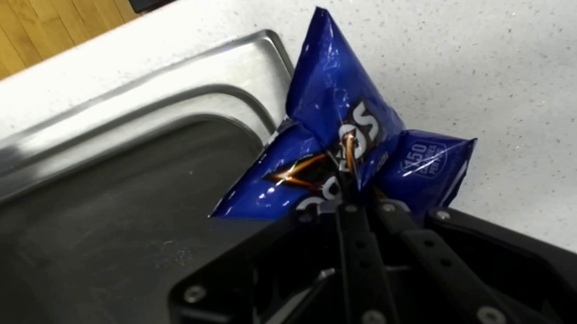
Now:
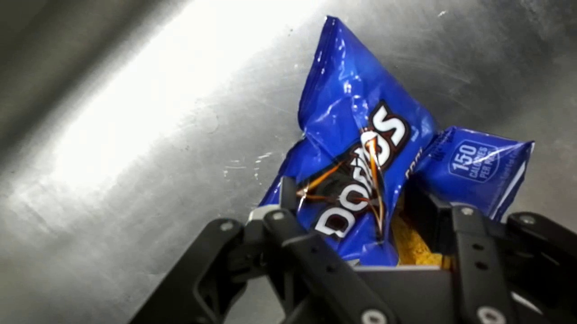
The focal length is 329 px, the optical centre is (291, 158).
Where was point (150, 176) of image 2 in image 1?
[105, 239]
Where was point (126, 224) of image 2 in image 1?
[84, 259]
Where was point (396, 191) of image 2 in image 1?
moved
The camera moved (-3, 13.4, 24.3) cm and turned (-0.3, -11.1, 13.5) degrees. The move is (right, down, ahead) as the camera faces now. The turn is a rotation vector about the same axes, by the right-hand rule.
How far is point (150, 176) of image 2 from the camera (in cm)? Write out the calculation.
Match in image 1: (105, 239)
Lens distortion: small
Corrected for the turn = (105, 239) rotated by (0.3, 11.1, -13.5) degrees = (203, 262)
Parallax in y = 262 − 176 = 86 px
Pixels from centre = 262 − 158 = 104 px
Depth = (focal length × move down − pixels from centre × move ahead) ÷ parallax = (329 × 13.4 − 104 × 24.3) ÷ 86 = (4408.6 − 2527.2) ÷ 86 = 1881.4 ÷ 86 = 21.9 cm
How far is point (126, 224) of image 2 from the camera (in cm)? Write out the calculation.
Match in image 1: (84, 259)
Lens distortion: small
Corrected for the turn = (84, 259) rotated by (0.3, 11.1, -13.5) degrees = (189, 283)
Parallax in x = 189 − 126 = 63 px
Pixels from centre = 189 − 291 = -102 px
Depth = (focal length × move right − pixels from centre × move ahead) ÷ parallax = (329 × (-3) − (-102) × 24.3) ÷ 63 = (-987 − (-2478.6)) ÷ 63 = 1491.6 ÷ 63 = 23.7 cm
